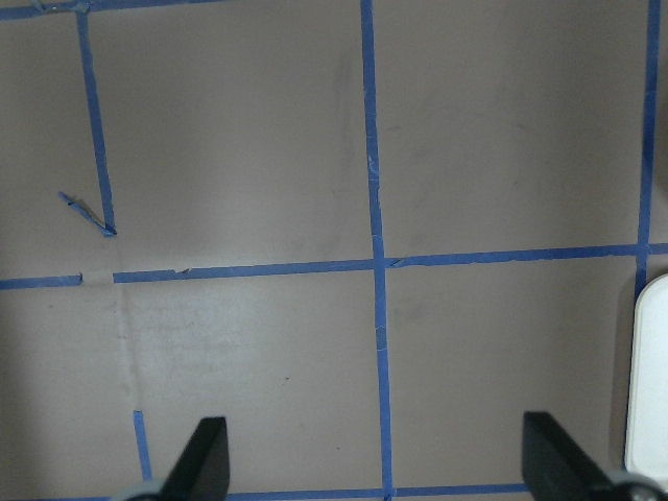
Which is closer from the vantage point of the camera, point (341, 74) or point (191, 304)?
point (341, 74)

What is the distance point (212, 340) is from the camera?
47.0 cm

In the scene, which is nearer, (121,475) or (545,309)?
(545,309)

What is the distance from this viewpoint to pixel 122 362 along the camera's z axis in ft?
1.565

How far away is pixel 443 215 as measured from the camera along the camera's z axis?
440 mm

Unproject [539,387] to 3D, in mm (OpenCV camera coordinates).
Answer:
(197, 133, 470)

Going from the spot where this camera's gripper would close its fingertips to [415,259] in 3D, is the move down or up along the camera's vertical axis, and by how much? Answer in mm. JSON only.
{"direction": "up", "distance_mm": 49}

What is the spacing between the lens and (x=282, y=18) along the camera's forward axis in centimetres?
41.1

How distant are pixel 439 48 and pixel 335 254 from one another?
20.0cm

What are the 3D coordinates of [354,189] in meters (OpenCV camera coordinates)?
(0.016, -0.055, 0.438)

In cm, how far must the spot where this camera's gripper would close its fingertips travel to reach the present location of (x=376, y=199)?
29.8

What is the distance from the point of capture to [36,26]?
0.418 metres

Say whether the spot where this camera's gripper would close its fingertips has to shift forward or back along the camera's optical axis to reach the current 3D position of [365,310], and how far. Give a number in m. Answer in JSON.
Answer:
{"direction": "forward", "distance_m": 0.300}

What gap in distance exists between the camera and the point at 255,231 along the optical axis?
0.448 metres

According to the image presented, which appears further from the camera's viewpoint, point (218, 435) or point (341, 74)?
point (341, 74)

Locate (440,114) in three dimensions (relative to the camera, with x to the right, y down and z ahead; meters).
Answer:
(0.091, -0.119, 0.422)

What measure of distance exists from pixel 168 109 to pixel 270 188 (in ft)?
0.370

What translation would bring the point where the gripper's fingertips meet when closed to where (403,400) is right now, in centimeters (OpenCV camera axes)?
(5.4, 9.0, 31.7)

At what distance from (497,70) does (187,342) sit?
0.377 m

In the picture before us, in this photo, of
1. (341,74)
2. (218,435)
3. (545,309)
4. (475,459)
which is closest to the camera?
(218,435)

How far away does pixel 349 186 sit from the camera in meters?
0.437

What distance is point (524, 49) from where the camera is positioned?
0.410 meters

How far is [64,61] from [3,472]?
1.389 feet

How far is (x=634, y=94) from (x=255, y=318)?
39.1cm

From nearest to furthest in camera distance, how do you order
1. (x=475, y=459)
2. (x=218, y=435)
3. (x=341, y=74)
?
(x=218, y=435) < (x=341, y=74) < (x=475, y=459)

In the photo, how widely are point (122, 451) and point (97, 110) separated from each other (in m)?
0.338

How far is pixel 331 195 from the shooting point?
43.9cm
